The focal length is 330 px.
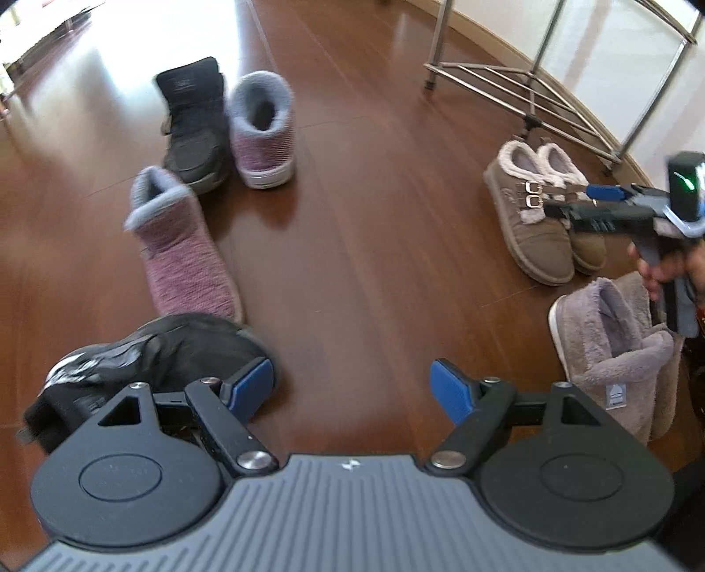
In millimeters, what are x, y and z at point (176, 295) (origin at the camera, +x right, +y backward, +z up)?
(-195, -323, -6)

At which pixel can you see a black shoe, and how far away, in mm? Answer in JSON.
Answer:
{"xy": [146, 357], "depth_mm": 239}

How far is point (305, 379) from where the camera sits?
360 mm

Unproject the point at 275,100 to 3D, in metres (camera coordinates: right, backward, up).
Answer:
(-0.118, -0.424, 0.283)

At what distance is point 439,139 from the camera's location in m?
0.568

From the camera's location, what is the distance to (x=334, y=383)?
1.186ft

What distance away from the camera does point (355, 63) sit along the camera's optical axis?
68.8 centimetres

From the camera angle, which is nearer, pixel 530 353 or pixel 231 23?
pixel 530 353

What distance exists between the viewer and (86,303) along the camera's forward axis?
36.7 centimetres

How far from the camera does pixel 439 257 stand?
447 millimetres

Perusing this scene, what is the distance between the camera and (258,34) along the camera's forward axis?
76.8 cm

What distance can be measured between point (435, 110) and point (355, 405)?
59.9 cm

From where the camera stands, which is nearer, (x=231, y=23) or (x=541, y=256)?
(x=541, y=256)

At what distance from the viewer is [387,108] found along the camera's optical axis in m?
0.600

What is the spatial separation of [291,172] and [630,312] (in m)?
0.526

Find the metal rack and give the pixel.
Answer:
(525, 84)

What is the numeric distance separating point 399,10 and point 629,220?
4.324 ft

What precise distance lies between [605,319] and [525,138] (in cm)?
44.3

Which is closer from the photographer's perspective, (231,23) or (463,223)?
(463,223)
